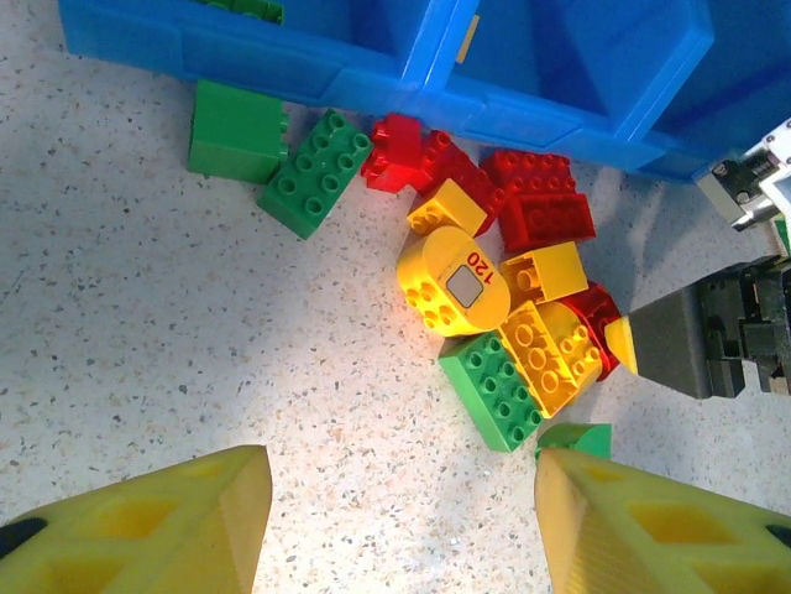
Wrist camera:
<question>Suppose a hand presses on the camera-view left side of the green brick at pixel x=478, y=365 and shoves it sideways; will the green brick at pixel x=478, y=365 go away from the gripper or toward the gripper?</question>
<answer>away from the gripper</answer>
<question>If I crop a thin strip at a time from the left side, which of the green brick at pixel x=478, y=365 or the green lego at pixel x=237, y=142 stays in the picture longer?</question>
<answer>the green brick</answer>
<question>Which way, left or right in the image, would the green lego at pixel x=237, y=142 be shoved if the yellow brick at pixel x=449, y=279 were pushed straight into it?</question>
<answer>left</answer>
